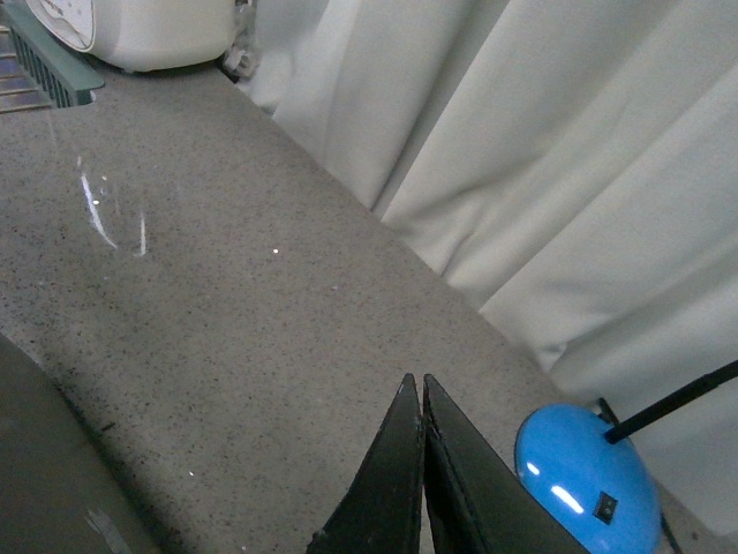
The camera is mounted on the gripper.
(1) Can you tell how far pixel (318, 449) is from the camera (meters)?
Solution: That's 0.343 meters.
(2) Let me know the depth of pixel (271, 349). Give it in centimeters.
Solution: Its depth is about 38.5 centimeters.
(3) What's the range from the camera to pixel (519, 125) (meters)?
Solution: About 0.401 meters.
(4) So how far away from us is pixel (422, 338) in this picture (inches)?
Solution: Approximately 17.6 inches.
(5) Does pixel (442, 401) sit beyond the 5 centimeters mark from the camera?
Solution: yes
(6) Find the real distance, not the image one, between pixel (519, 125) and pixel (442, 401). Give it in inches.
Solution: Best guess: 14.6 inches.
